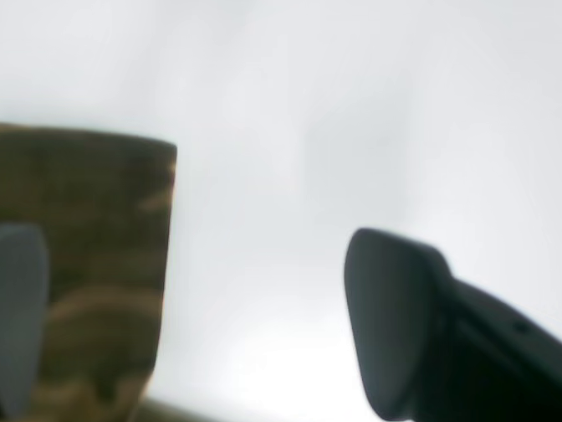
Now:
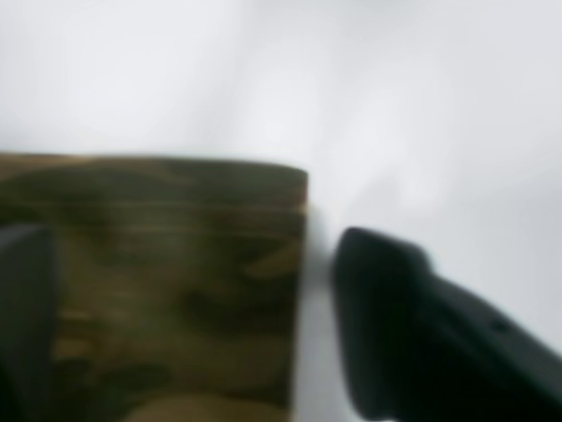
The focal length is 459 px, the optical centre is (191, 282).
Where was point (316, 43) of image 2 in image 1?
[163, 57]
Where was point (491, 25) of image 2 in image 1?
[267, 56]
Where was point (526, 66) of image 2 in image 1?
[286, 82]
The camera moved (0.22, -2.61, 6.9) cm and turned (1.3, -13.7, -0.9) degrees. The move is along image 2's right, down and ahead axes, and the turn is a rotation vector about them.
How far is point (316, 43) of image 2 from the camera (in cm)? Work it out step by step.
Match in image 1: (163, 57)
Lens distortion: small
With the camera's turn undone = (163, 57) rotated by (-1.3, 13.7, 0.9) degrees = (277, 67)
Shift in x = 277 - 316 = -39 px
Pixels from centre = 277 - 191 = 86 px
Depth = (focal length × move right - pixels from centre × move ahead) / shift = (459 × 0.22 - 86 × 6.9) / (-39) = (100.98 - 593.4) / (-39) = -492.42 / (-39) = 12.6 cm
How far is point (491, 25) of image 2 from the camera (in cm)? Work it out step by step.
Match in image 1: (267, 56)
Lens distortion: small
With the camera's turn undone = (267, 56) rotated by (-1.3, 13.7, 0.9) degrees = (389, 55)
Shift in x = 389 - 491 = -102 px
Pixels from centre = 389 - 191 = 198 px
Depth = (focal length × move right - pixels from centre × move ahead) / shift = (459 × 0.22 - 198 × 6.9) / (-102) = (100.98 - 1366.2) / (-102) = -1265.22 / (-102) = 12.4 cm
